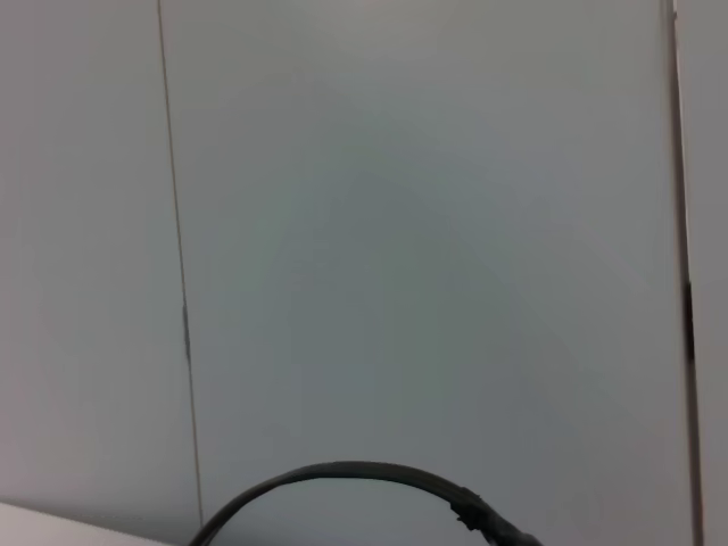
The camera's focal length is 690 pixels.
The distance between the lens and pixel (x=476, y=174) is 438 mm.
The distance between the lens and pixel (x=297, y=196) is 521 mm.
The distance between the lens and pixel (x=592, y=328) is 406 mm.
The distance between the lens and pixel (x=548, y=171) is 412 mm.
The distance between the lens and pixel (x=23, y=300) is 681 mm.
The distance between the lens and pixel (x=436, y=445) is 474 mm.
